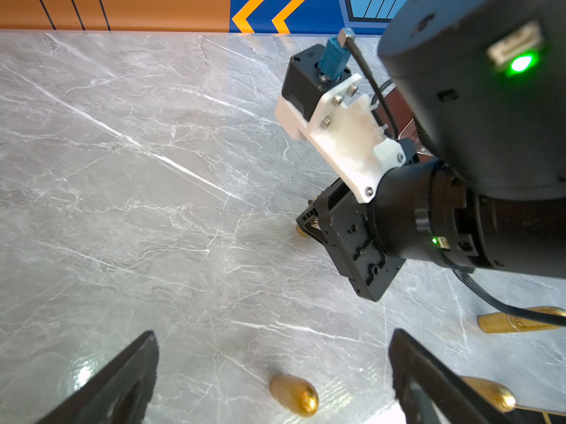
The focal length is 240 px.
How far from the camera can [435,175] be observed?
0.408 ft

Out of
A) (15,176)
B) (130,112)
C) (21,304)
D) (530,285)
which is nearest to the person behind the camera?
(21,304)

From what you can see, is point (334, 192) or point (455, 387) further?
point (334, 192)

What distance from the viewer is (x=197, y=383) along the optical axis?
0.613ft

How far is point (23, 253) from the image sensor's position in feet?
0.64

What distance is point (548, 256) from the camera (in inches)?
3.58

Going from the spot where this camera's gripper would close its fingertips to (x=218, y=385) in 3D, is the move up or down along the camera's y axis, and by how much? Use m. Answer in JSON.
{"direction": "down", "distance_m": 0.081}

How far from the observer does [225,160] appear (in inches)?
11.39

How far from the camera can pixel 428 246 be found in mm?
126

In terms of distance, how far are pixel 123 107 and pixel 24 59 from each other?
5.53 inches

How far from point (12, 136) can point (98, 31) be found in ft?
0.71

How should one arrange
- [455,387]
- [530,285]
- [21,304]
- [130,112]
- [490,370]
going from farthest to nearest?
[530,285]
[130,112]
[490,370]
[21,304]
[455,387]

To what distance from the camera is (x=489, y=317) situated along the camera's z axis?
10.48 inches

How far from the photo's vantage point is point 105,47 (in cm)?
32.8

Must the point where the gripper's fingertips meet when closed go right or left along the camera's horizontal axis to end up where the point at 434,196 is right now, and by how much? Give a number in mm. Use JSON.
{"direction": "right", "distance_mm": 78}

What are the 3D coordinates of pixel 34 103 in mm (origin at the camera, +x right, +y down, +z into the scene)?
(-285, -117, 261)

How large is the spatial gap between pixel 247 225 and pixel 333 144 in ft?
0.46

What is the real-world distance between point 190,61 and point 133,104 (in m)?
0.12

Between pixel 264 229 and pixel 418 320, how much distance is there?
7.34 inches

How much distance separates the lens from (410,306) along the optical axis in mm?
263

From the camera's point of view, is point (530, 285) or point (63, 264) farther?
point (530, 285)

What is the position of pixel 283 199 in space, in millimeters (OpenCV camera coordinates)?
(0, -14, 284)

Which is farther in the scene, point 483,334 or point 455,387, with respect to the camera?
point 483,334

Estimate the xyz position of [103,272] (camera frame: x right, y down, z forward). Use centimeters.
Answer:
(-15.7, 5.0, 20.4)

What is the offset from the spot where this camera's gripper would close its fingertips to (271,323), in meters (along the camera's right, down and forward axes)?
(-0.008, 0.047, 0.124)

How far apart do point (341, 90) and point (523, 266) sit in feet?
0.39

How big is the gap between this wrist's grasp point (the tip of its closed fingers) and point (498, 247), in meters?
0.10
